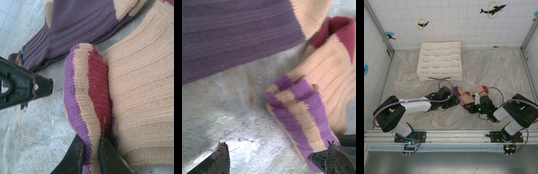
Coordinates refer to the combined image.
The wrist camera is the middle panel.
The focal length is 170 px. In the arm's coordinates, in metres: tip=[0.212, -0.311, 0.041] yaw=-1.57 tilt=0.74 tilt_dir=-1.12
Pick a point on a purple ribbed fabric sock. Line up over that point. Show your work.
Purple ribbed fabric sock: at (204, 37)
Where the gripper would land: (248, 136)
Gap right in the picture ≈ -0.029 m
Gap up in the picture ≈ 0.064 m
Picture right, in the arm's axes = (cos(yaw), sin(yaw)) = (cos(-1.57), sin(-1.57)) = (0.001, -1.000)
Picture up, in the arm's axes = (-sin(yaw), cos(yaw)) = (1.000, 0.001)
Move = gap right · picture right + gap up · picture up = -0.029 · (0.001, -1.000) + 0.064 · (1.000, 0.001) = (0.064, 0.029) m
Target = tip + move = (0.212, -0.311) + (0.064, 0.029) = (0.276, -0.282) m
Distance to move = √(0.064² + 0.029²) = 0.070 m
Lined up before the move (within 0.02 m)? 0.070 ≥ 0.02, so no
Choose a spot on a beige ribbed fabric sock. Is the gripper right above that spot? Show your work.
Beige ribbed fabric sock: at (353, 66)
Where the gripper would land: (248, 136)
Gap right in the picture ≈ 0.119 m
Gap up in the picture ≈ 0.048 m
Picture right, in the arm's axes = (cos(yaw), sin(yaw)) = (cos(-1.57), sin(-1.57)) = (0.001, -1.000)
Picture up, in the arm's axes = (-sin(yaw), cos(yaw)) = (1.000, 0.001)
Move = gap right · picture right + gap up · picture up = 0.119 · (0.001, -1.000) + 0.048 · (1.000, 0.001) = (0.048, -0.119) m
Target = tip + move = (0.212, -0.311) + (0.048, -0.119) = (0.260, -0.430) m
Distance to move = √(0.048² + (-0.119)²) = 0.128 m
Lined up (within 0.02 m)? 0.128 ≥ 0.02, so no
